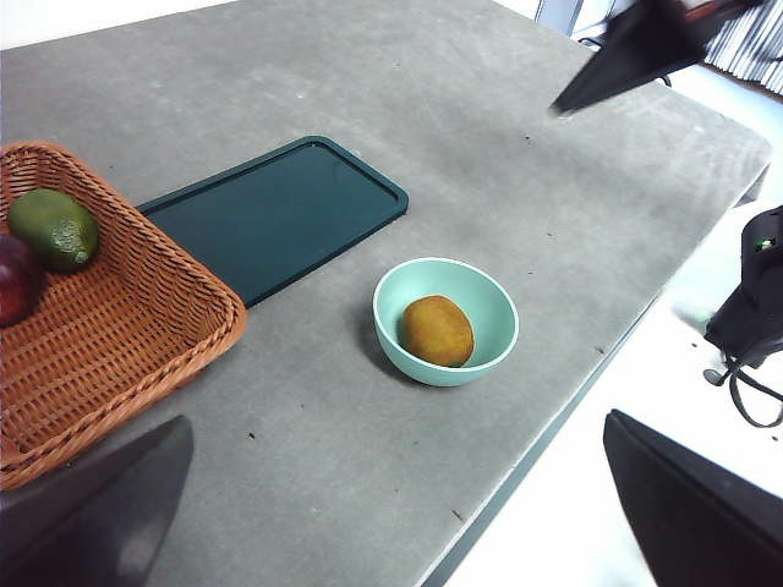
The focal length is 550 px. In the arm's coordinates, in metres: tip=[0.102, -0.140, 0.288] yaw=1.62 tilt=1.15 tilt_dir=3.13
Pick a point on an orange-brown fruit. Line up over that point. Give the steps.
Orange-brown fruit: at (438, 332)
Spot straight below the gripper: below the picture
Gap right in the picture: about 0.060 m
Gap up in the picture: about 0.229 m
Picture right, in the arm's axes = (cos(yaw), sin(yaw)) = (cos(1.62), sin(1.62)) = (-0.049, 0.999)
Picture up, in the arm's axes = (-sin(yaw), cos(yaw)) = (-0.999, -0.049)
Move = gap right * picture right + gap up * picture up = 0.060 * (-0.049, 0.999) + 0.229 * (-0.999, -0.049) = (-0.232, 0.049) m
Target = tip + move = (0.102, -0.140) + (-0.232, 0.049) = (-0.130, -0.091) m
Length of the move = sqrt((-0.232)^2 + 0.049^2) = 0.237 m
Lined up before the move (within 0.02 m)? 0.237 >= 0.02, so no
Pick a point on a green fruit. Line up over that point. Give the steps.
Green fruit: at (53, 228)
Spot straight below the gripper: below the picture
Gap right in the picture: about -0.247 m
Gap up in the picture: about 0.278 m
Picture right, in the arm's axes = (cos(yaw), sin(yaw)) = (cos(1.62), sin(1.62)) = (-0.049, 0.999)
Picture up, in the arm's axes = (-sin(yaw), cos(yaw)) = (-0.999, -0.049)
Move = gap right * picture right + gap up * picture up = -0.247 * (-0.049, 0.999) + 0.278 * (-0.999, -0.049) = (-0.266, -0.260) m
Target = tip + move = (0.102, -0.140) + (-0.266, -0.260) = (-0.164, -0.400) m
Length of the move = sqrt((-0.266)^2 + (-0.260)^2) = 0.372 m
Lined up before the move (within 0.02 m)? 0.372 >= 0.02, so no
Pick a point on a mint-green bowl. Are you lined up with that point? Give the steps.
Mint-green bowl: at (480, 291)
Spot straight below the gripper: below the picture
Gap right in the picture: about 0.100 m
Gap up in the picture: about 0.283 m
Picture right, in the arm's axes = (cos(yaw), sin(yaw)) = (cos(1.62), sin(1.62)) = (-0.049, 0.999)
Picture up, in the arm's axes = (-sin(yaw), cos(yaw)) = (-0.999, -0.049)
Move = gap right * picture right + gap up * picture up = 0.100 * (-0.049, 0.999) + 0.283 * (-0.999, -0.049) = (-0.288, 0.086) m
Target = tip + move = (0.102, -0.140) + (-0.288, 0.086) = (-0.186, -0.054) m
Length of the move = sqrt((-0.288)^2 + 0.086^2) = 0.301 m
Lined up (within 0.02 m)? 0.301 >= 0.02, so no
